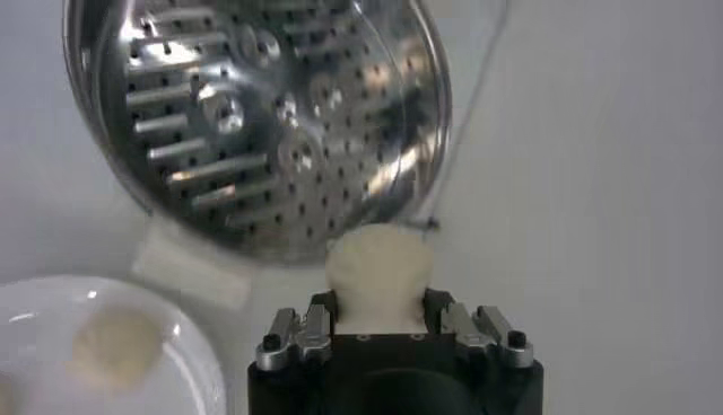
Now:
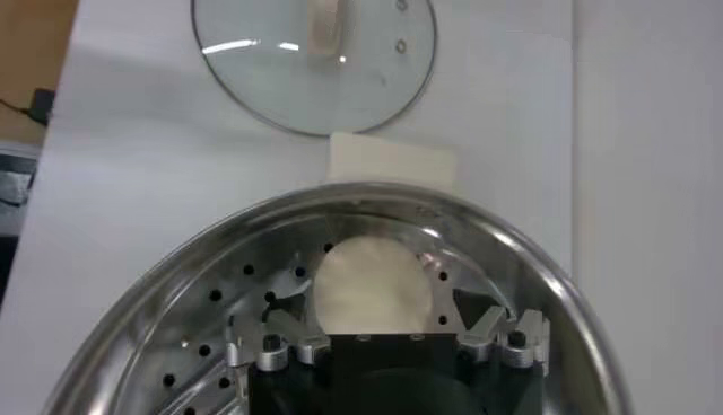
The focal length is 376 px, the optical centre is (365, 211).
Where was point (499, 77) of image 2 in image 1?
[446, 19]
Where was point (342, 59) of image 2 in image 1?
out of view
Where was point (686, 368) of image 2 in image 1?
[493, 262]
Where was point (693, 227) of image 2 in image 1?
[530, 180]
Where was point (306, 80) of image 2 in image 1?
out of view
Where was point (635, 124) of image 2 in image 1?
[519, 99]
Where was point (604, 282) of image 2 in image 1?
[464, 185]
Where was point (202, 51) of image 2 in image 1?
out of view
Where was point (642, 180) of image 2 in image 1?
[510, 135]
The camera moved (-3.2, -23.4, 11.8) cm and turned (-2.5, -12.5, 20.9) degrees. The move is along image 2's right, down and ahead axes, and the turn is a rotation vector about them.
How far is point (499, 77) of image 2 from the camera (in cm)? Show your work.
In image 1: (446, 19)
Lens distortion: small
Without the rotation = (446, 19) rotated by (2.5, 12.5, -20.9) degrees = (453, -46)
Parallax in y = -46 - 77 = -123 px
Pixels from centre = -46 - 211 = -257 px
Depth = (focal length * move down - pixels from centre * move ahead) / parallax = (376 * (-23.4) - (-257) * 11.8) / (-123) = (-8798.4 - (-3032.6)) / (-123) = -5765.8 / (-123) = 46.9 cm
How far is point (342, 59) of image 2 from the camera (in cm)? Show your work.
In image 1: out of view, so can't triangulate
Estimated depth: about 42.5 cm
